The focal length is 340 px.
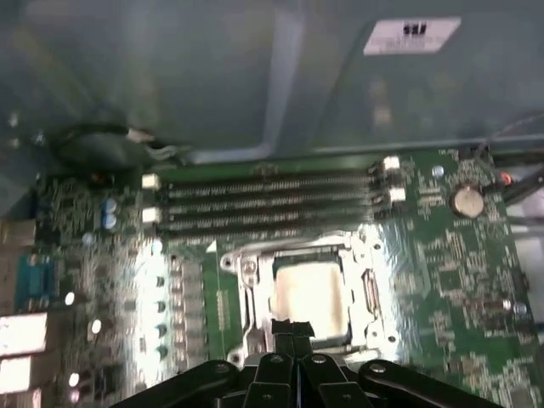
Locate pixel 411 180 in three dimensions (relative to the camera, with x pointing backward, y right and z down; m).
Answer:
(-0.229, 0.096, -0.019)

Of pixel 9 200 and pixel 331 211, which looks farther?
pixel 331 211

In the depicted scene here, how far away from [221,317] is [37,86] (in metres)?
0.15

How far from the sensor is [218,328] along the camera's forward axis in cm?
19.9

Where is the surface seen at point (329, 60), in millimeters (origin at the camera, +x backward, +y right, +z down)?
(-131, 22, -58)

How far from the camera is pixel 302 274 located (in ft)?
0.66

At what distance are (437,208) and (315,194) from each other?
0.08 meters

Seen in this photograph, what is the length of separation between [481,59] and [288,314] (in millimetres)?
157

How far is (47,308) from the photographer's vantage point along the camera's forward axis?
0.19 meters

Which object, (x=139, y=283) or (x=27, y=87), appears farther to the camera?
(x=139, y=283)

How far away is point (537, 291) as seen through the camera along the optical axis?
23.2 cm

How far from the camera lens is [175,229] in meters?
0.21

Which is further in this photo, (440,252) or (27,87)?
(440,252)

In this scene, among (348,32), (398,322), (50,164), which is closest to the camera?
(348,32)

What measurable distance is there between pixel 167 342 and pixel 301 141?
14.3 cm

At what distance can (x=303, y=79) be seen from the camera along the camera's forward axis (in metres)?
0.14

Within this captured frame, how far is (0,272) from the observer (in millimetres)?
172

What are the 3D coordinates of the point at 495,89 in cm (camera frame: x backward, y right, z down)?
(-16.5, 11.1, -5.9)

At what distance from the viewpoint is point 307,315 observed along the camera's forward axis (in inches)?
7.72

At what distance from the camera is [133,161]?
8.10 inches

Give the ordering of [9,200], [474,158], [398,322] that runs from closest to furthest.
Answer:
1. [9,200]
2. [398,322]
3. [474,158]

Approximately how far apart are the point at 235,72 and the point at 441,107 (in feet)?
0.37

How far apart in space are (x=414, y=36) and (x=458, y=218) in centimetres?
14.5
